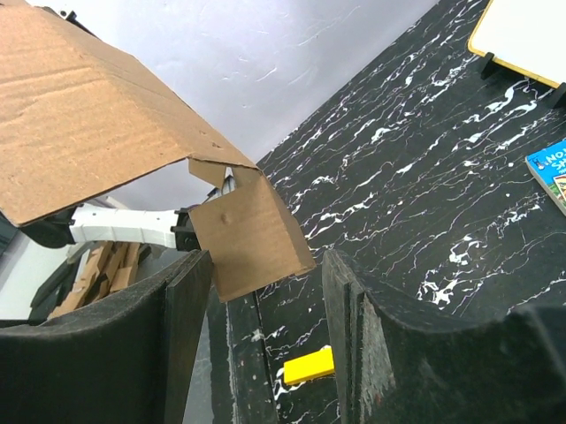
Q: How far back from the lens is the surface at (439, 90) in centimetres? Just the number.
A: 62.3
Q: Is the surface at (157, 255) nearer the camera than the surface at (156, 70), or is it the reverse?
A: surface at (156, 70)
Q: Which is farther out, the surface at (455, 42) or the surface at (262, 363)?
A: surface at (455, 42)
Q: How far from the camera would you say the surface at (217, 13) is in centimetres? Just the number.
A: 75.1
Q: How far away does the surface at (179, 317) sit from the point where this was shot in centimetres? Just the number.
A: 10.5
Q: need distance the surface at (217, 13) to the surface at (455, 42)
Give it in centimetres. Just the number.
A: 49.7
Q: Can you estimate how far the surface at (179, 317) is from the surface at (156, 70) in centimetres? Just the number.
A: 82.2
